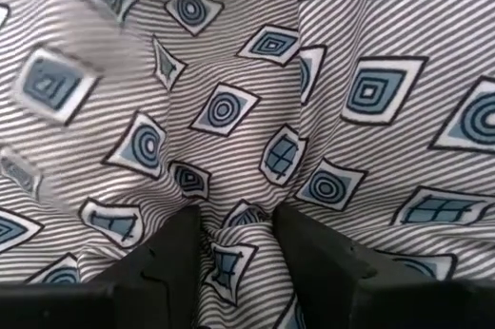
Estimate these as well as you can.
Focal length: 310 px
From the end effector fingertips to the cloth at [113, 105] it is 0.055 meters.
